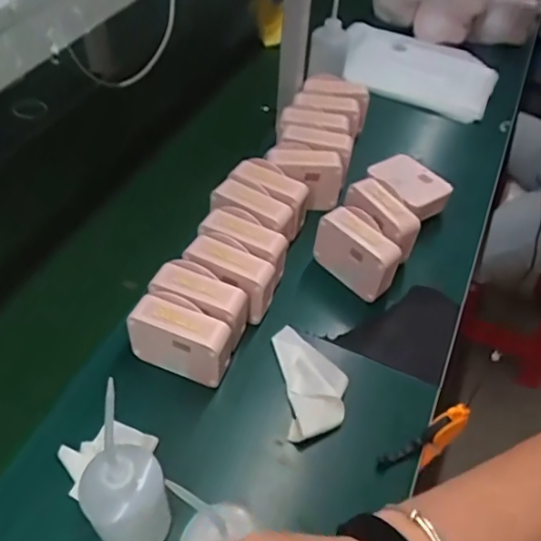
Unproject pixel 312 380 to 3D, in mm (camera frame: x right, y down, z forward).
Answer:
(56, 145, 706)

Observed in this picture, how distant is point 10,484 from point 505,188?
47.96 inches

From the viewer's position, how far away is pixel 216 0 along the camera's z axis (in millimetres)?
1187

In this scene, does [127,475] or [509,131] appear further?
[509,131]

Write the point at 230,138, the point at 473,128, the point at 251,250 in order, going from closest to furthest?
the point at 251,250 → the point at 473,128 → the point at 230,138

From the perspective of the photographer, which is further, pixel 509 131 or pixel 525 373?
pixel 525 373

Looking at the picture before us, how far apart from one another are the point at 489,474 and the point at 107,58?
1.16 m

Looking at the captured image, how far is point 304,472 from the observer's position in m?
0.64

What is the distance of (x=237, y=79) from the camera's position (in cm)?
128.0

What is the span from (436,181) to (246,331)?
417 mm

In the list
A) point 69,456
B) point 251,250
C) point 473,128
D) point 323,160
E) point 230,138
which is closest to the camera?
point 69,456

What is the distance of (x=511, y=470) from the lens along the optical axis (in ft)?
1.15

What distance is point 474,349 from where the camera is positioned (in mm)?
1404

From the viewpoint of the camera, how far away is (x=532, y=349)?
4.499 ft

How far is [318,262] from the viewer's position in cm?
85.3

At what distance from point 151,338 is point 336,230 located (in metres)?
0.31

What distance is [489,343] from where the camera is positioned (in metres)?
1.38

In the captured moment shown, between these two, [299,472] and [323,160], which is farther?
[323,160]

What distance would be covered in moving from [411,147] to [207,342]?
0.74 meters

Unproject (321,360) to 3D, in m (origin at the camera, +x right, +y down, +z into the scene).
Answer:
(0.070, 0.122, 0.726)

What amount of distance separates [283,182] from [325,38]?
406 millimetres

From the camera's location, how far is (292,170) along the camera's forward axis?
86.0cm

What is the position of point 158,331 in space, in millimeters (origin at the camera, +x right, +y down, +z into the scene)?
(-138, 75, 656)
